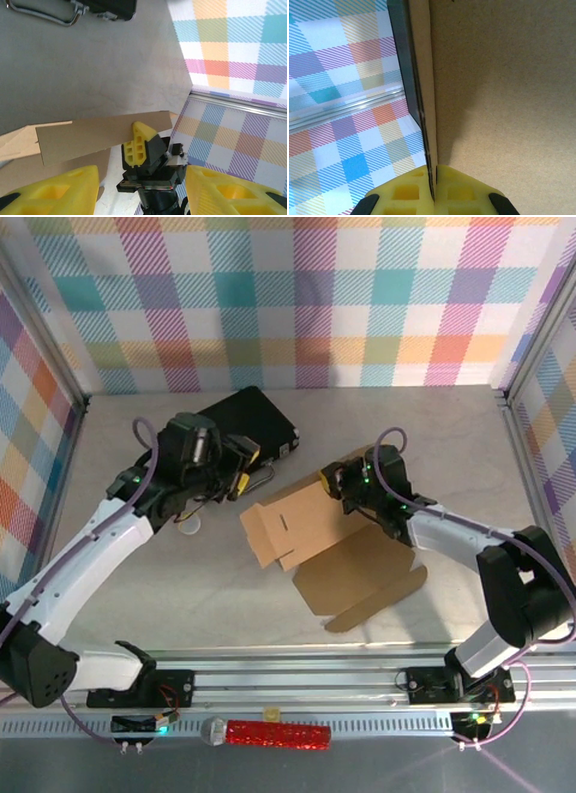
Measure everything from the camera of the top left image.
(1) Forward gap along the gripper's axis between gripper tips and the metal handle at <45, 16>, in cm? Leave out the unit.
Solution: 23.3
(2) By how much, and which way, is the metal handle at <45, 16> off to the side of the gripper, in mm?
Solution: 147 left
